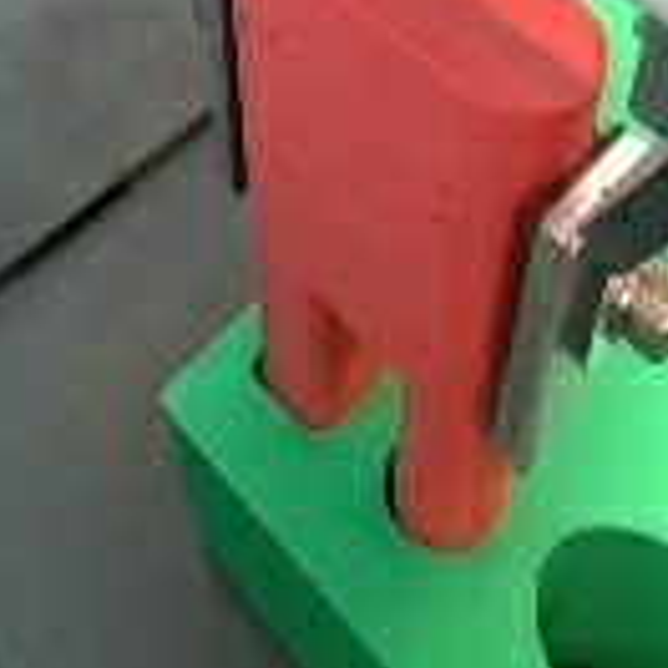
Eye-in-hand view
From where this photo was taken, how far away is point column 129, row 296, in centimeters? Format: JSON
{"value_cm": 28.1}
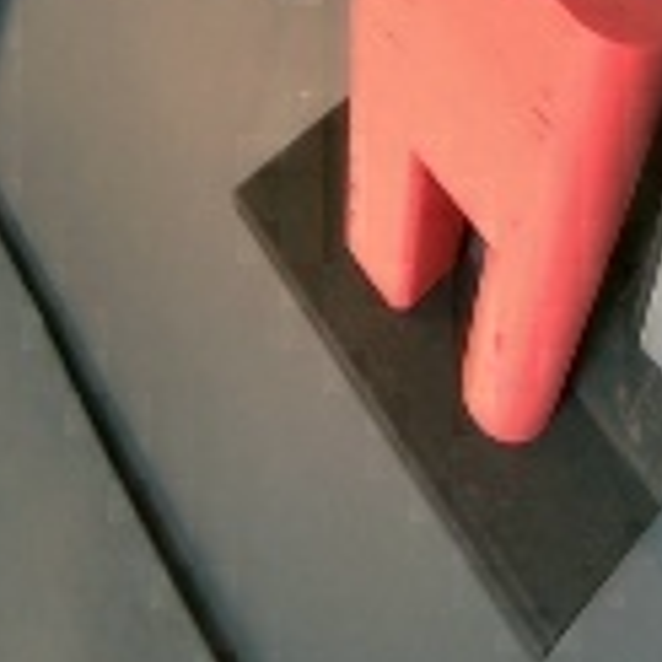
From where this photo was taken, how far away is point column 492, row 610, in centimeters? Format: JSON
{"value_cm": 23.5}
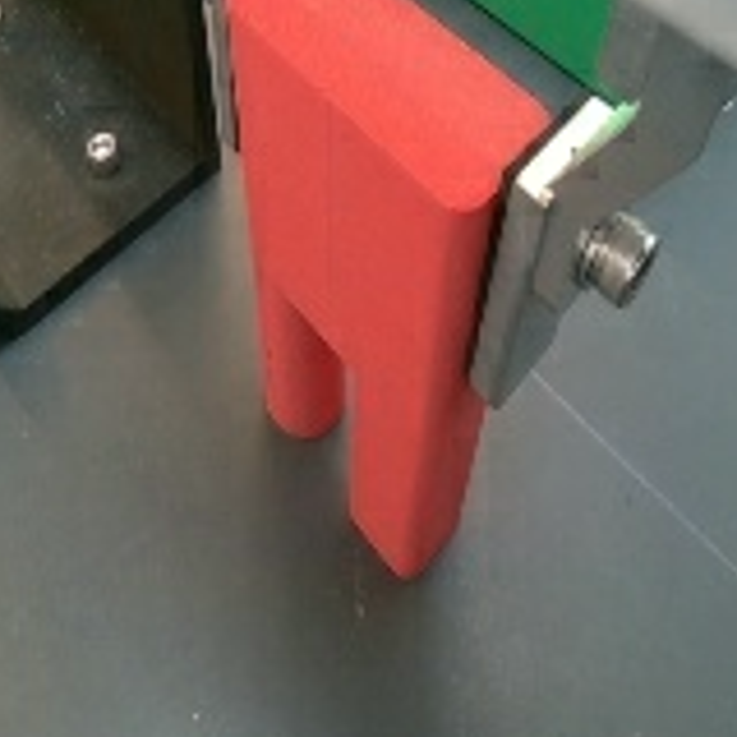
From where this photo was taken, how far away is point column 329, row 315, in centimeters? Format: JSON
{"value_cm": 15.4}
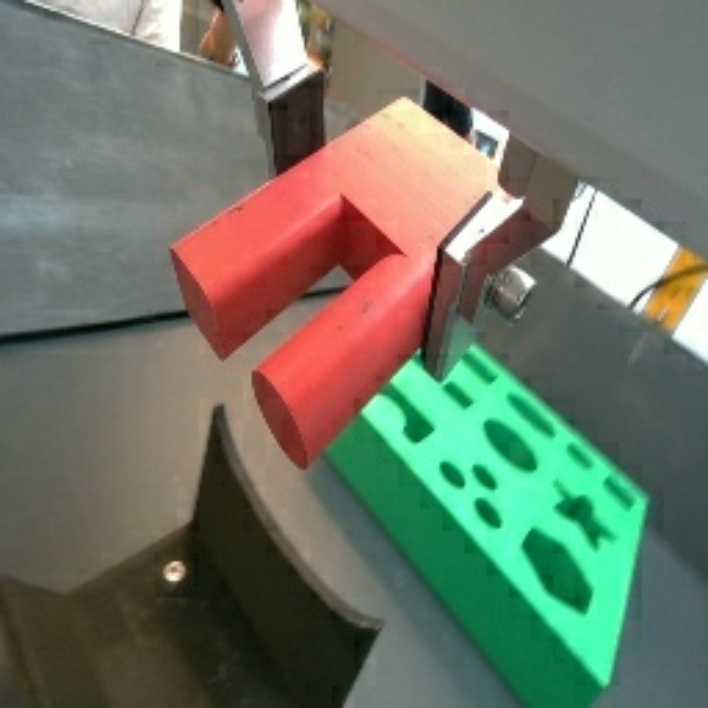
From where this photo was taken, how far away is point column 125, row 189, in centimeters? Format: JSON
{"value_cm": 38.4}
